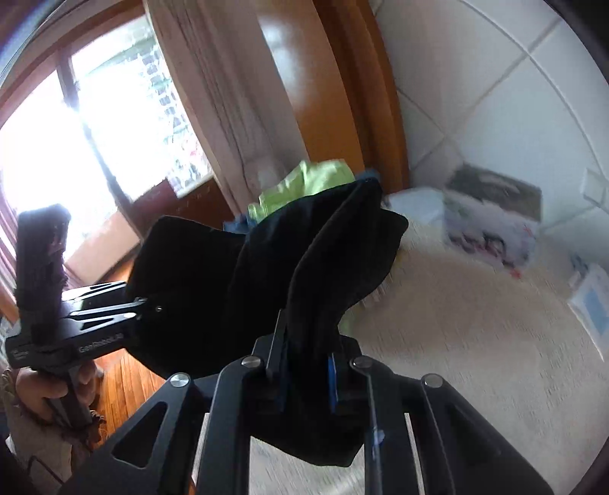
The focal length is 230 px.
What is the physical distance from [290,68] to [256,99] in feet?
2.090

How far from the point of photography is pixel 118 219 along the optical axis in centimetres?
240.1

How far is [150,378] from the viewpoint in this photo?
126.4cm

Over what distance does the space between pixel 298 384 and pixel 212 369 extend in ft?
0.367

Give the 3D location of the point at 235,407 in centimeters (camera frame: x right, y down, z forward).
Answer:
(-1.9, 4.3, 5.4)

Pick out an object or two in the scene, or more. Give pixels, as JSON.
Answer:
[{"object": "black garment", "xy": [267, 267]}]

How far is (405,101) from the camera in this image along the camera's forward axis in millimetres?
636

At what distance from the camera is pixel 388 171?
0.814m

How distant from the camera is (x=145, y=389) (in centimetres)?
119.6

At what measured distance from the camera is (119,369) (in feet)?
4.506

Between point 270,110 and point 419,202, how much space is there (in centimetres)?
110.7

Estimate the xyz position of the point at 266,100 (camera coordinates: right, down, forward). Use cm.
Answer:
(-21.9, -94.3, 117.1)

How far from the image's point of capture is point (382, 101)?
62.8cm

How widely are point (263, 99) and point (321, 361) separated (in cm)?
150.6

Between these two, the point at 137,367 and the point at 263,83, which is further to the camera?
the point at 137,367

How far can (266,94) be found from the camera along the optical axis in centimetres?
114.0

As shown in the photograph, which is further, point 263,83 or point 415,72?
point 263,83

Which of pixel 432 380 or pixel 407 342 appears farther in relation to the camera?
pixel 407 342
